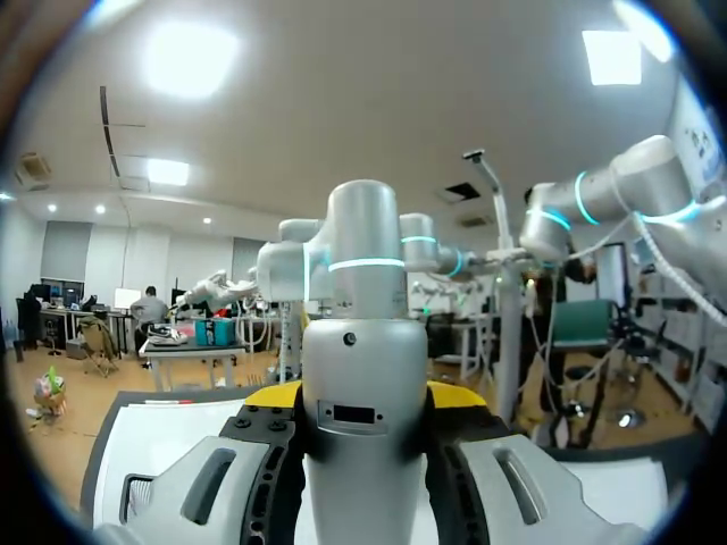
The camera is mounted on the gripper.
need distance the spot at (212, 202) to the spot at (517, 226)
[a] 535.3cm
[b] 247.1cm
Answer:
a
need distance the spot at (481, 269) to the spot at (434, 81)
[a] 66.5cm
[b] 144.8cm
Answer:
b
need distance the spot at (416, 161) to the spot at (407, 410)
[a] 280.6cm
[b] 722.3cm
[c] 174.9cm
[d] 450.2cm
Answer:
a
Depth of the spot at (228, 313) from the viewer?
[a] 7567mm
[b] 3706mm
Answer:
b
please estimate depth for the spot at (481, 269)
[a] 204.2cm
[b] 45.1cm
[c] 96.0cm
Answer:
c
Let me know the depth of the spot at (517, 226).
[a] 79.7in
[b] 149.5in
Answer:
b
